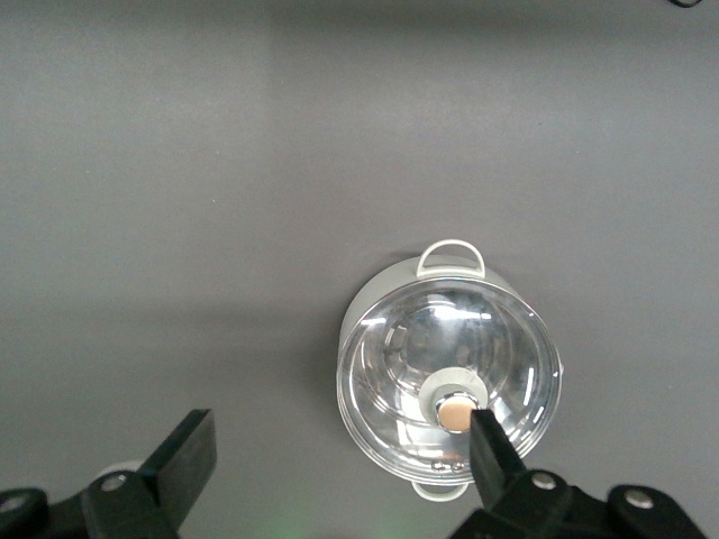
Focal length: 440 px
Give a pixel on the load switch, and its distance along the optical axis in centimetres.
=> I don't see any load switch in this image.
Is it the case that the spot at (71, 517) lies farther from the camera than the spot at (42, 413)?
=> No
